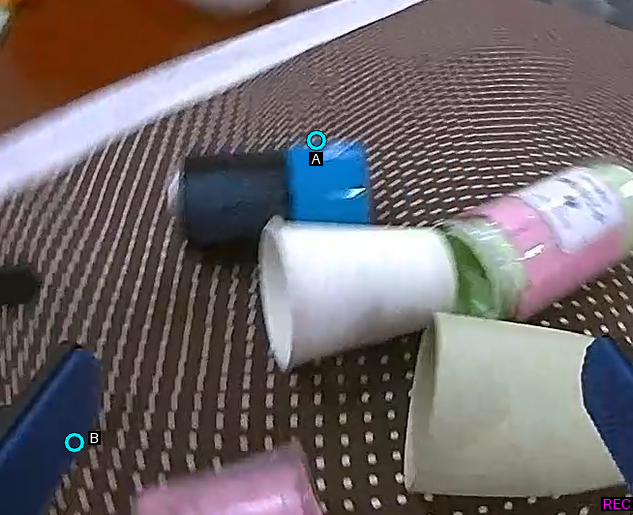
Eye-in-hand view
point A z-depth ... 46.4 cm
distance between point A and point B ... 38.6 cm
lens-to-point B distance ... 10.3 cm
